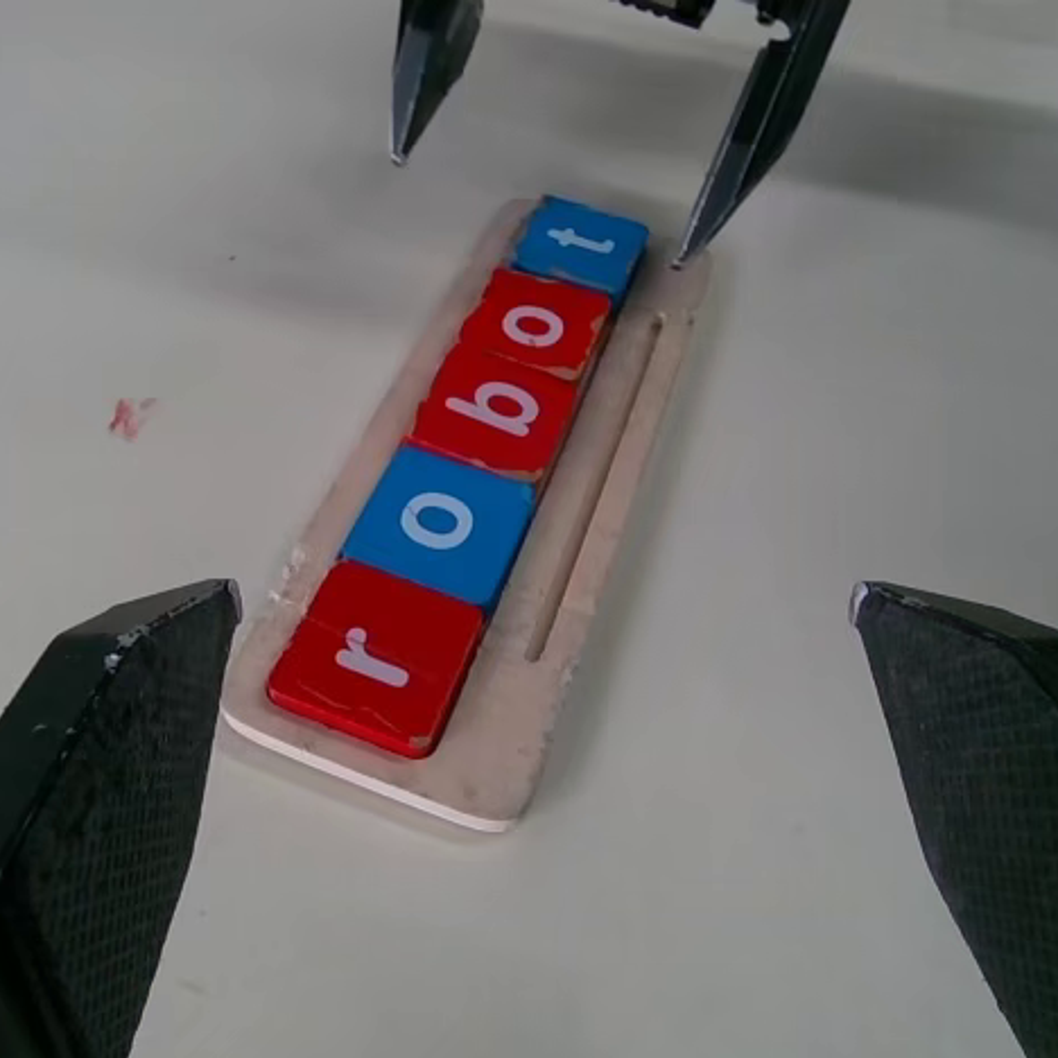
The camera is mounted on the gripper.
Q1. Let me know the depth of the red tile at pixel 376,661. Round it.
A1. 16 centimetres.

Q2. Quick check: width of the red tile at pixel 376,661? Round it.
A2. 3 centimetres.

